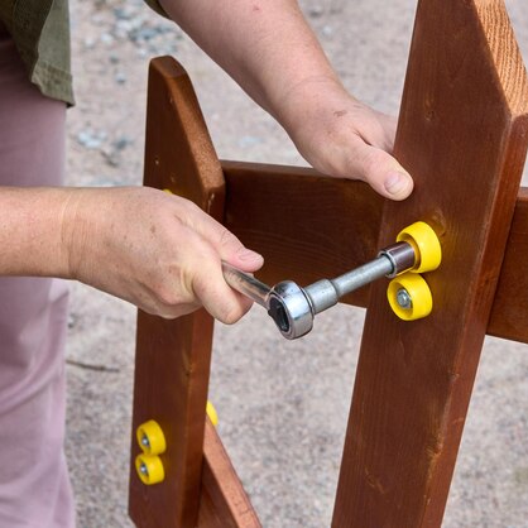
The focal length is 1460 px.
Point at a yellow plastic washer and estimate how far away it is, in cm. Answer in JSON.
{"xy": [422, 246], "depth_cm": 118.1}
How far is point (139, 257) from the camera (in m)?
1.271
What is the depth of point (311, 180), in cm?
134.2
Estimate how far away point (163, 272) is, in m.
1.259
